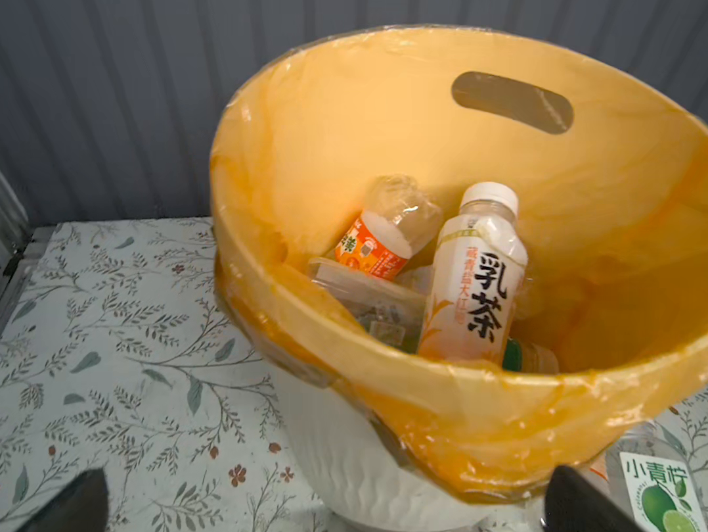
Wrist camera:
Input: quick check: the milk-tea bottle left or right of the tool tip
Output: Right.
Input: What's the forward offset of the milk-tea bottle from the fingertips along the tool axis?
Output: 17.8 cm.
